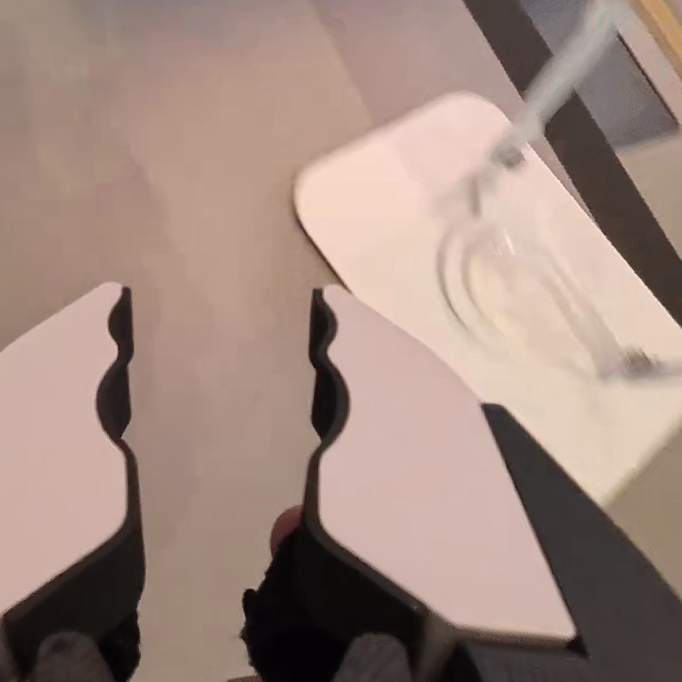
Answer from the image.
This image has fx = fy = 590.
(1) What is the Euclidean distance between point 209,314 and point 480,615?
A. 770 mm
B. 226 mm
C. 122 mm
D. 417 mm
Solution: B. 226 mm
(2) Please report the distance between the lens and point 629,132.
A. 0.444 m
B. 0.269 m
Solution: A. 0.444 m
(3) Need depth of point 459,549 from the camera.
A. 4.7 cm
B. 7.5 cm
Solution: B. 7.5 cm
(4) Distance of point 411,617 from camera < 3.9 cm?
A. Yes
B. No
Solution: B. No
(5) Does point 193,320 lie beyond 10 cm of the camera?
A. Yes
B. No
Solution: A. Yes
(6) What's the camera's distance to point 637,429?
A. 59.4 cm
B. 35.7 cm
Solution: B. 35.7 cm
